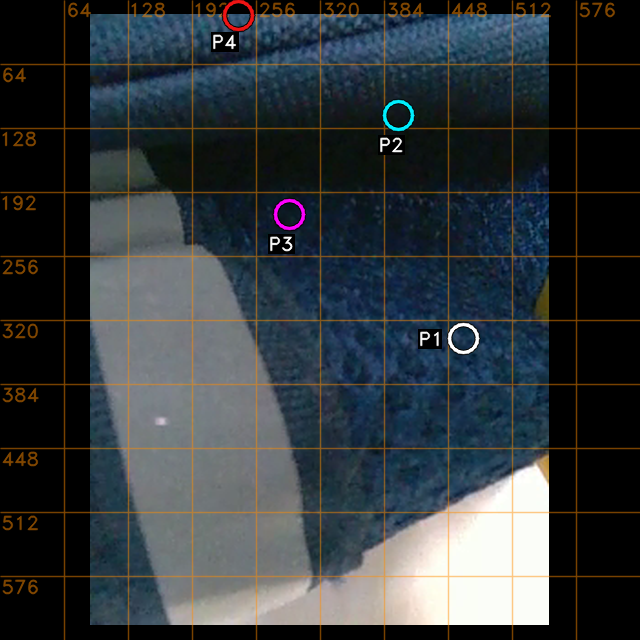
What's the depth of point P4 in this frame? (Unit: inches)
Estimated at 3.5 inches.
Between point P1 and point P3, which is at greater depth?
I think point P3.
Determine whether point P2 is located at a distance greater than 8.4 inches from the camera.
no
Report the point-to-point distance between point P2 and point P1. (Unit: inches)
That's roughly 1.4 inches.
